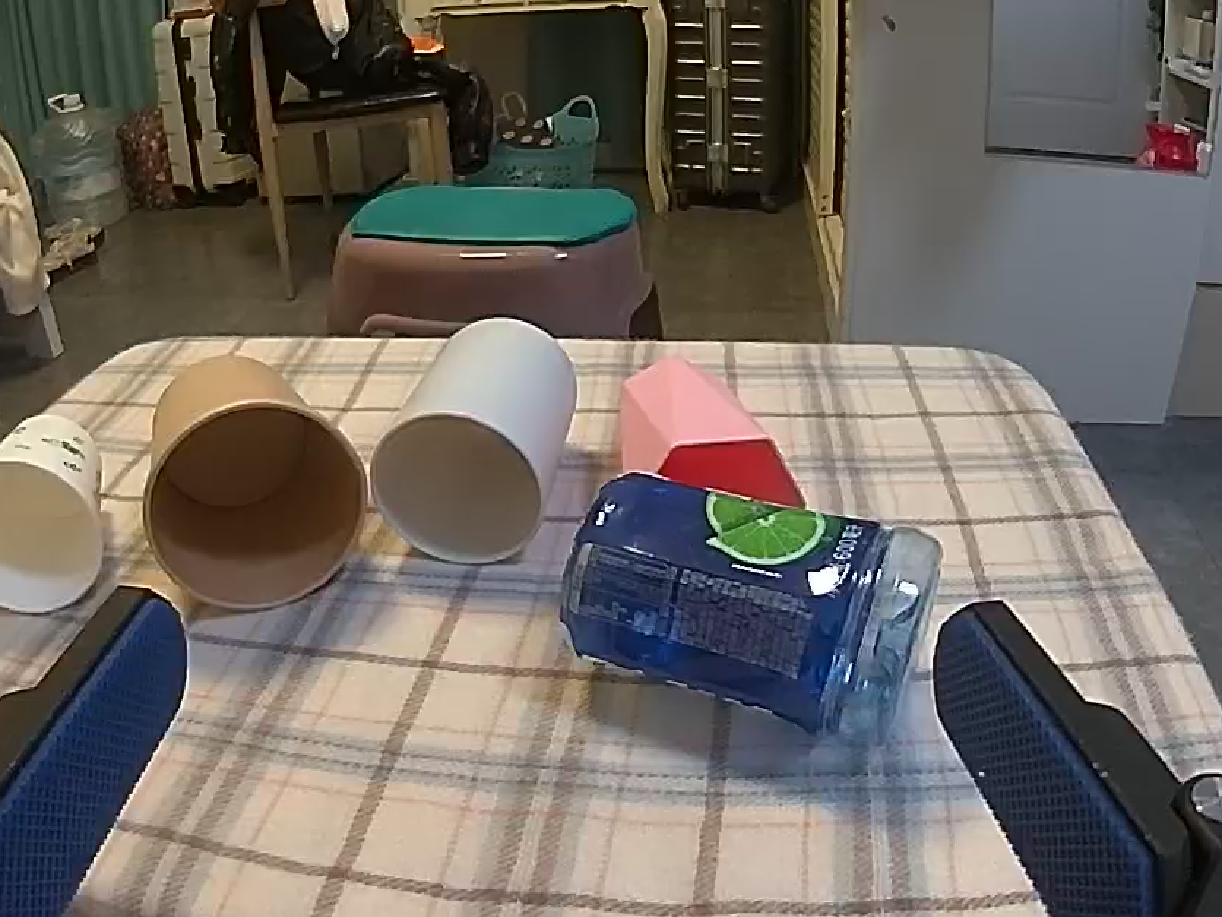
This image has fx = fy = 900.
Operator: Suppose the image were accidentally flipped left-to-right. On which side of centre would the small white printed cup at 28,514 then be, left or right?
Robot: Right
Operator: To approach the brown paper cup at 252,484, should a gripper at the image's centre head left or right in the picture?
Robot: Left
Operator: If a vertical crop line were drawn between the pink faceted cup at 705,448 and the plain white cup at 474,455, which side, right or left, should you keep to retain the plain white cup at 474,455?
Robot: Left
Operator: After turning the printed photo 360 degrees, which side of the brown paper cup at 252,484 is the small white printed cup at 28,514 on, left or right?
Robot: Left
